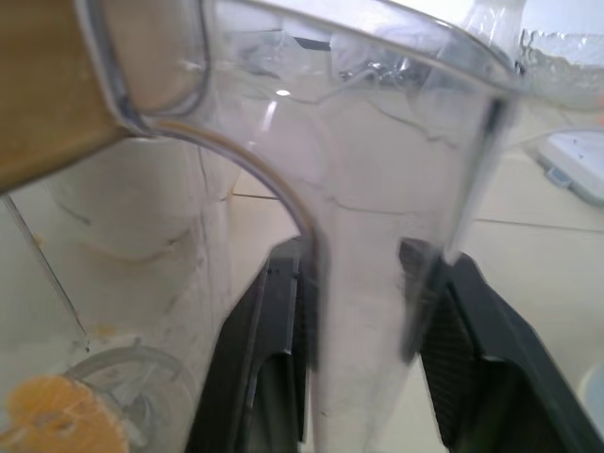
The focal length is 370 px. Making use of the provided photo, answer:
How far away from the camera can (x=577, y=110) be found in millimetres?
493

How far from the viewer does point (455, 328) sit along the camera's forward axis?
0.065 metres

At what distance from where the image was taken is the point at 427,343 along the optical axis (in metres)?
0.076

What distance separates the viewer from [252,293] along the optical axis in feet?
0.226

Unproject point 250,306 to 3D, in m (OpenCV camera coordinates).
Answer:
(-0.008, 0.014, 0.066)

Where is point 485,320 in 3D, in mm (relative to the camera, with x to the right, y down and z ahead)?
(33, 16, 64)

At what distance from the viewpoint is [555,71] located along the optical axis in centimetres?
47.6

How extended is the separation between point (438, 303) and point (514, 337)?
1.4 centimetres

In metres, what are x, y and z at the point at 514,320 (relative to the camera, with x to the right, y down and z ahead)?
(0.039, 0.017, 0.066)

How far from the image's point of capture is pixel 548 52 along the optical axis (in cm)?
47.5

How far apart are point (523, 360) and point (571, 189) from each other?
0.372 m

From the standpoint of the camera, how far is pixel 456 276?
73 mm

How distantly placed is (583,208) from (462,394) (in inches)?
14.05

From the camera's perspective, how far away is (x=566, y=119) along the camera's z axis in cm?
47.1

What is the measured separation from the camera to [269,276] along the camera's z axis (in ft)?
0.236
